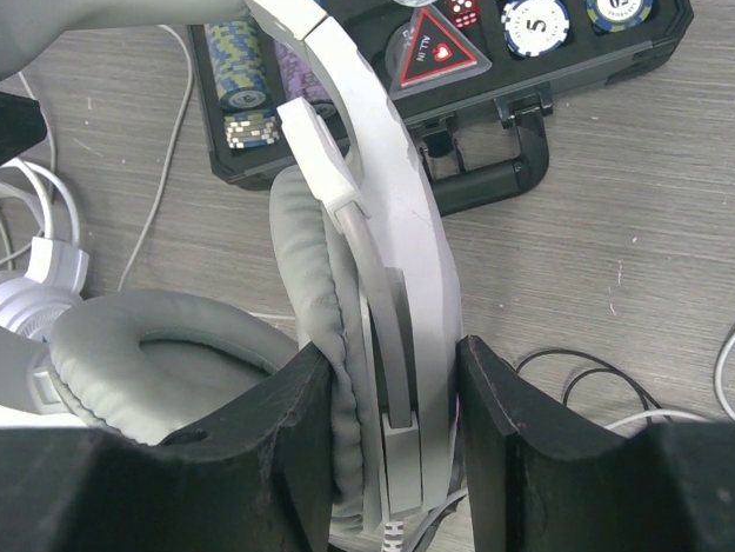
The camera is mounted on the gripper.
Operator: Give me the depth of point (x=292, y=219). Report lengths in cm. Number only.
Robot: 12.9
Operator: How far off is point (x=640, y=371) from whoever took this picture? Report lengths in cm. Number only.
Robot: 33.6
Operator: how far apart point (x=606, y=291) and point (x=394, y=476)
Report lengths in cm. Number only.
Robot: 27.3
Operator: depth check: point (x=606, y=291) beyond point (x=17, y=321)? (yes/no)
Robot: No.
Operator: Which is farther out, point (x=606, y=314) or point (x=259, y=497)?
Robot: point (x=606, y=314)
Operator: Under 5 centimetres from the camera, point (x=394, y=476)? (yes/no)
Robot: No.
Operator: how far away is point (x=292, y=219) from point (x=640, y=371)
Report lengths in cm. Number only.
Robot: 30.4
